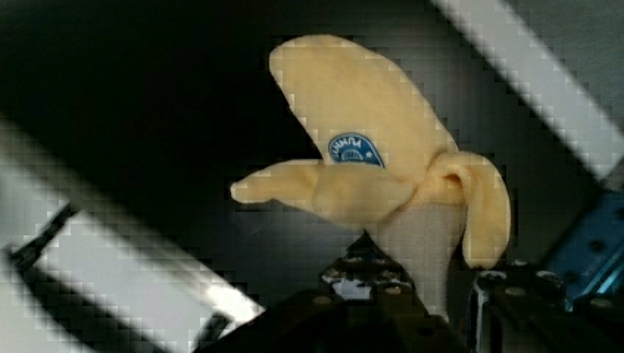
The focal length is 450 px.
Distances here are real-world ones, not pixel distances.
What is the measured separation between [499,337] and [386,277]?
3.4 cm

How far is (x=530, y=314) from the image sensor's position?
0.11 metres

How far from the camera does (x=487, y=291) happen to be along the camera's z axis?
128 mm

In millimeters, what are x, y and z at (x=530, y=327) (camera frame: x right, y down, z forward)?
(48, 36, 104)

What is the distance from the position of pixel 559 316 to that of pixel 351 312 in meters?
0.05

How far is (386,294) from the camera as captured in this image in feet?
0.37

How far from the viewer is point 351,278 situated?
122 millimetres

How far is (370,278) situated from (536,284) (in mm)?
44

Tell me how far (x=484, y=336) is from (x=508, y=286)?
2.0 centimetres

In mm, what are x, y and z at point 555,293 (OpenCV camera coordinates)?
(59, 31, 115)

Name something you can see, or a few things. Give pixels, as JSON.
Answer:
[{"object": "banana", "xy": [383, 168]}]

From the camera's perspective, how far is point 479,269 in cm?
13.8

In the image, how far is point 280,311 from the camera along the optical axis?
0.10 metres

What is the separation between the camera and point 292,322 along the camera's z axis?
0.325ft

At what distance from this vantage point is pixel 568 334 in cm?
8.8
